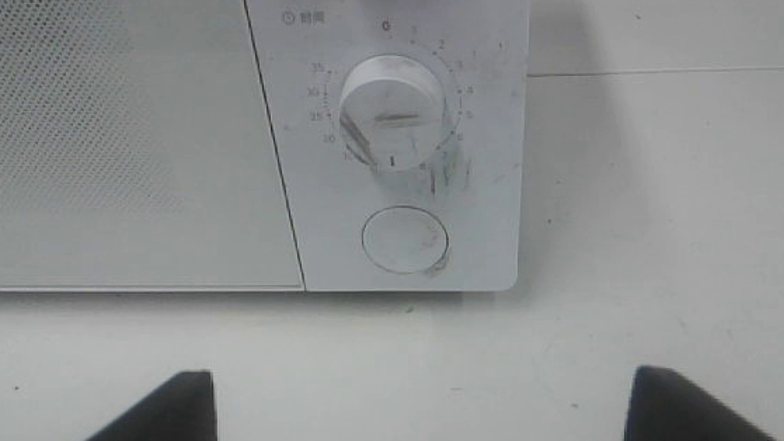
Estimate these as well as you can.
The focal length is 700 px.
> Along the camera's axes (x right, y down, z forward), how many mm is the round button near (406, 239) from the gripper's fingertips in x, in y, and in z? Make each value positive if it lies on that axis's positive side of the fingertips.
[-6, -30, 168]
